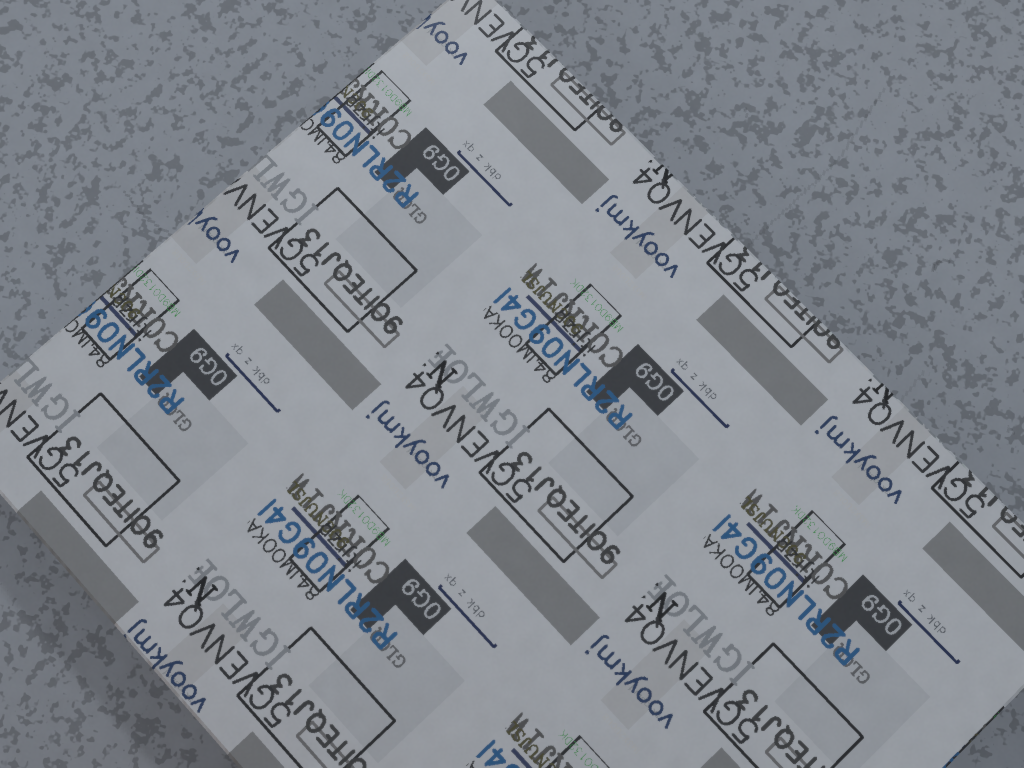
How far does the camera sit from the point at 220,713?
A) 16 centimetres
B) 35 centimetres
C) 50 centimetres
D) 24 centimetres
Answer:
B
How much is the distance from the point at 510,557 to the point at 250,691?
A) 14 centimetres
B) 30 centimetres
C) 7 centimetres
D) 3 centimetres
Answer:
C
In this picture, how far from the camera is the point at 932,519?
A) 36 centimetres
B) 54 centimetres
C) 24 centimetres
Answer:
A
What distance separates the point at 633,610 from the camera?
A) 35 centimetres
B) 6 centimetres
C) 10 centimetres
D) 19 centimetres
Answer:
A
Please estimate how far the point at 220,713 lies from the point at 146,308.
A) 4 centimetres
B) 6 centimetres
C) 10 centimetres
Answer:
C
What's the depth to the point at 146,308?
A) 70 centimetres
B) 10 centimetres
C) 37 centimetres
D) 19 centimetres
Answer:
C
